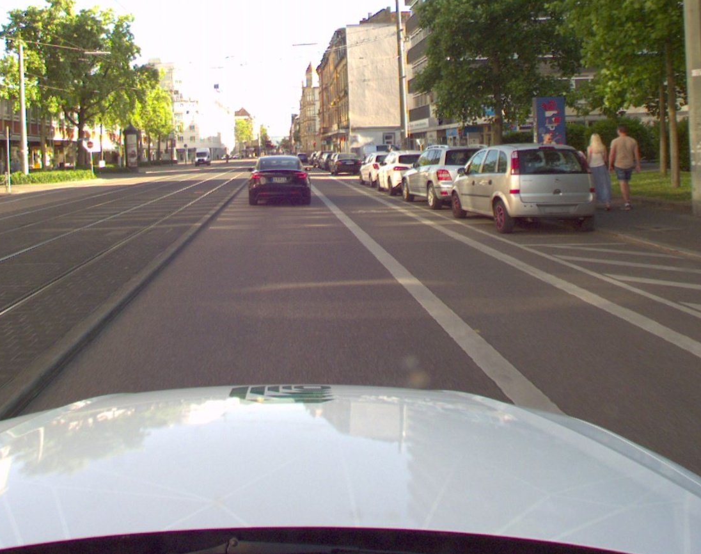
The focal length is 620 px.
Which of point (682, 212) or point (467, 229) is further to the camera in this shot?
point (682, 212)

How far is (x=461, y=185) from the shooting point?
13.9 m

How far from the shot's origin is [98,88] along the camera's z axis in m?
54.3

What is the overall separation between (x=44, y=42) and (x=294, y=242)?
4803cm

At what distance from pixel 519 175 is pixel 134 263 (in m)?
6.82

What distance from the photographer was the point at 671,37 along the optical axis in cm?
1583

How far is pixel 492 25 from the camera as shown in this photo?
25429mm

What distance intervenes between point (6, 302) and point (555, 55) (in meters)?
27.6

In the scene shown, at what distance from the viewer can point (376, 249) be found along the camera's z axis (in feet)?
32.9

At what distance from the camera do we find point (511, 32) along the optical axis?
2465 cm

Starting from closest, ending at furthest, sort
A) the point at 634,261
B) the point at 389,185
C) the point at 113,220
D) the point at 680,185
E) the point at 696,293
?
the point at 696,293 < the point at 634,261 < the point at 113,220 < the point at 680,185 < the point at 389,185

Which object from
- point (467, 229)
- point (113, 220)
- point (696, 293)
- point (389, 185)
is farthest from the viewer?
point (389, 185)

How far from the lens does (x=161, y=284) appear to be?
7.56m

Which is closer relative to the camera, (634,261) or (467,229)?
(634,261)

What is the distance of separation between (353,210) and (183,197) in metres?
7.60

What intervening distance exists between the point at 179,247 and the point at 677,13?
1171 centimetres

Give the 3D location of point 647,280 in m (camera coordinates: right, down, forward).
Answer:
(3.33, -0.03, 7.75)

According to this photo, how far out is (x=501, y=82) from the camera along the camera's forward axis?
29413 mm

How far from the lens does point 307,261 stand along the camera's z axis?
8986 mm

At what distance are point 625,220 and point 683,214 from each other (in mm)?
1196

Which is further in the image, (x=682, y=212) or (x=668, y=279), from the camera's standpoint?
(x=682, y=212)

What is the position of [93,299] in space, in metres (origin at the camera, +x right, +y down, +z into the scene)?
(-2.77, 0.24, 6.52)

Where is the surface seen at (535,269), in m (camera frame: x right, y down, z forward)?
(2.30, -0.16, 8.45)
